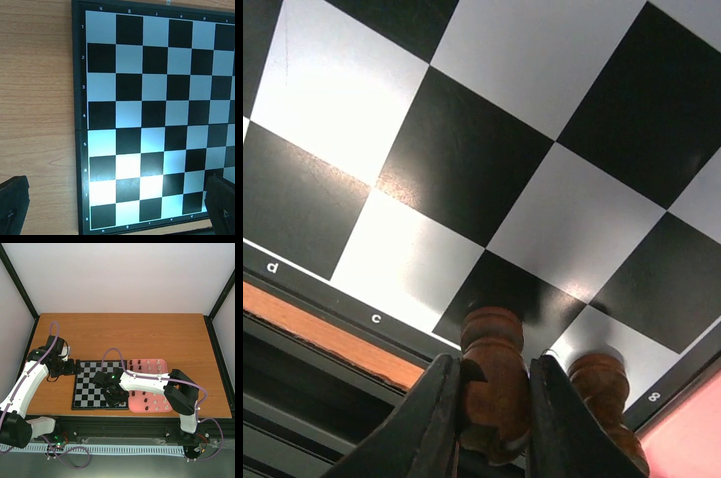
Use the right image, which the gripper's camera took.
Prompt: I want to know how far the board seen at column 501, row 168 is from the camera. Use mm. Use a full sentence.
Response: The distance from the camera to the board seen at column 501, row 168 is 90 millimeters.

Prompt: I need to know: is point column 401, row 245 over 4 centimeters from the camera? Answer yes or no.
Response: yes

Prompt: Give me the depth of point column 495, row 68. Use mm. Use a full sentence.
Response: Measured from the camera, point column 495, row 68 is 81 millimeters away.

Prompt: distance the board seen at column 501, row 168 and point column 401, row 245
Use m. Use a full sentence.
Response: The real-world distance between the board seen at column 501, row 168 and point column 401, row 245 is approximately 0.033 meters.

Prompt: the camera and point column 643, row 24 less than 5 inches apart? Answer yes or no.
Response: yes

